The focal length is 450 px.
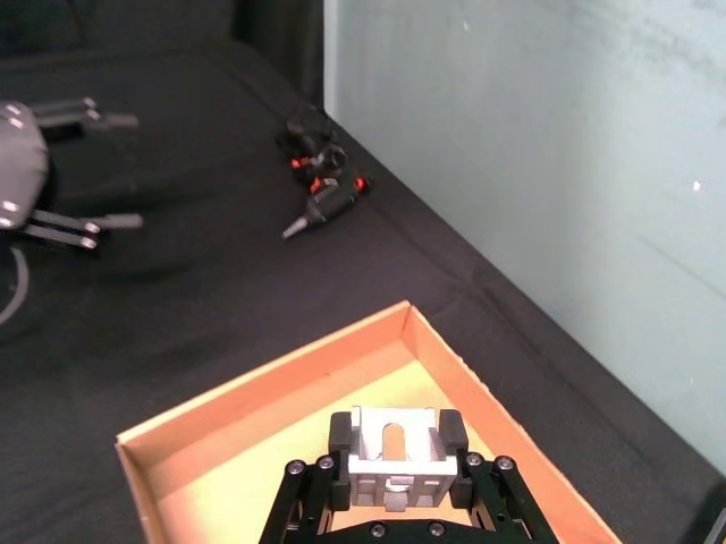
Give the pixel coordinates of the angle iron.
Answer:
(394,459)

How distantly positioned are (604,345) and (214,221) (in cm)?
58.1

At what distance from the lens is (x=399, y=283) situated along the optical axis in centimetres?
39.3

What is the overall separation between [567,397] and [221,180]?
0.371m

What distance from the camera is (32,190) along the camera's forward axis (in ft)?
0.842

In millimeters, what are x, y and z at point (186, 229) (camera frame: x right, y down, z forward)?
(-158, -39, 401)

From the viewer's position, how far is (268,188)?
0.455 metres

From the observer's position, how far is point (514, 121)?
658mm

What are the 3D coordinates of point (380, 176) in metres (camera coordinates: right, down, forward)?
(0.020, -0.107, 0.494)

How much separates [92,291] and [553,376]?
364mm

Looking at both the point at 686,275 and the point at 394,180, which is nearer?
the point at 394,180

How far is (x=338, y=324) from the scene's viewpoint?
1.172 ft

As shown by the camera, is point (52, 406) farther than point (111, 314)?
No

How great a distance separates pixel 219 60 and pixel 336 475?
63.8 cm

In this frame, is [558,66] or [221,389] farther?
[558,66]

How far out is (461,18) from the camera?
0.674m

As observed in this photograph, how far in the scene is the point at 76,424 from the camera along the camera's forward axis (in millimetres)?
275

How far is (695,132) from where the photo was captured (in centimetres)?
47.5
